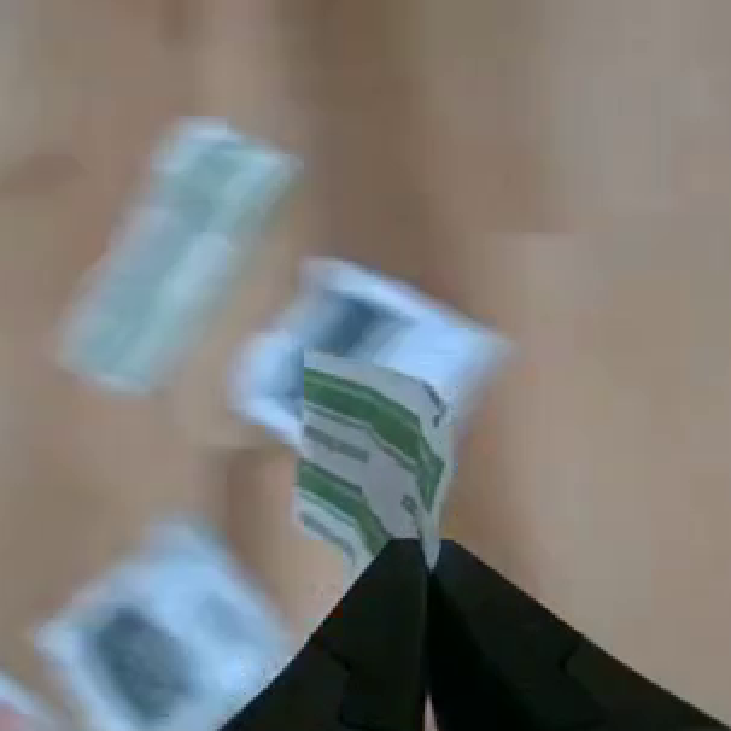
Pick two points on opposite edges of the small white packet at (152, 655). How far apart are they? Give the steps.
Physical size ≈ 5.8 cm
Endpoints: (84, 715), (245, 576)
Size in pixels = √((245 - 84)² + (715 - 576)²) = 213 px
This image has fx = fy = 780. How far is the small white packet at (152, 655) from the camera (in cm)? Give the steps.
Distance from the camera = focal length · physical size / size in pixels = 780 · 5.8 / 213 = 21.2 cm
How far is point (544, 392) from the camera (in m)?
0.197
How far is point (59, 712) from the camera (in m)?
0.210
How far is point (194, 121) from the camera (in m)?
0.250
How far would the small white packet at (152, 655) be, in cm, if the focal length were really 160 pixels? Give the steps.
Distance from the camera = focal length · physical size / size in pixels = 160 · 5.8 / 213 = 4.4 cm
